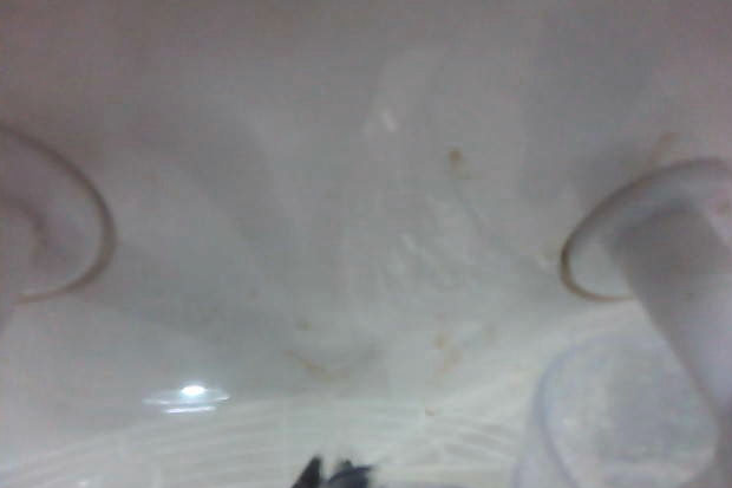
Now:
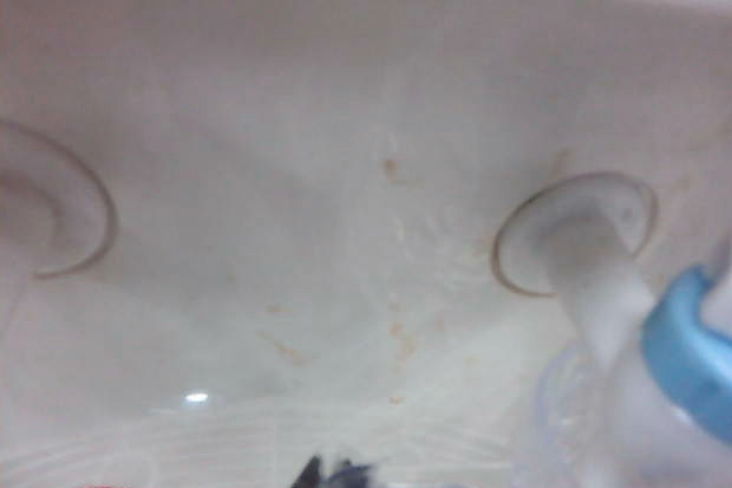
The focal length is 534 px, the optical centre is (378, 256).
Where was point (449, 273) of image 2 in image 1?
[508, 278]
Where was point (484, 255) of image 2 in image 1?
[552, 258]
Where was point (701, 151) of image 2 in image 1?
out of view
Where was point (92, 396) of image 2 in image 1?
[93, 423]
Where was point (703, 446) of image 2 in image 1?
out of view
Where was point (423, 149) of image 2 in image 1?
[496, 137]
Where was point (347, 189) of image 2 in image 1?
[400, 187]
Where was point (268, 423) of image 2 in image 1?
[291, 440]
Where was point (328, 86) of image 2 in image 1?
[387, 60]
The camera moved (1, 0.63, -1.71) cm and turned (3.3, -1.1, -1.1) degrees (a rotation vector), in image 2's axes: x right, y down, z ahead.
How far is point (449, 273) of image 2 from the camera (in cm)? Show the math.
In image 1: (508, 278)
Lens distortion: small
Without the rotation = (508, 278) rotated by (-3.3, 1.1, 1.1) degrees = (519, 312)
Shift in x = 519 - 449 = 70 px
Pixels from centre = 519 - 378 = 141 px
Depth = (focal length * move right - pixels from centre * move ahead) / shift = (534 * 1 - 141 * (-1.71)) / 70 = (534 - (-241.11)) / 70 = 775.11 / 70 = 11.1 cm
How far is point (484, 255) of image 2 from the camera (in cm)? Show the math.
In image 1: (552, 258)
Lens distortion: small
Without the rotation = (552, 258) rotated by (-3.3, 1.1, 1.1) degrees = (563, 292)
Shift in x = 563 - 484 = 79 px
Pixels from centre = 563 - 378 = 185 px
Depth = (focal length * move right - pixels from centre * move ahead) / shift = (534 * 1 - 185 * (-1.71)) / 79 = (534 - (-316.35)) / 79 = 850.35 / 79 = 10.8 cm
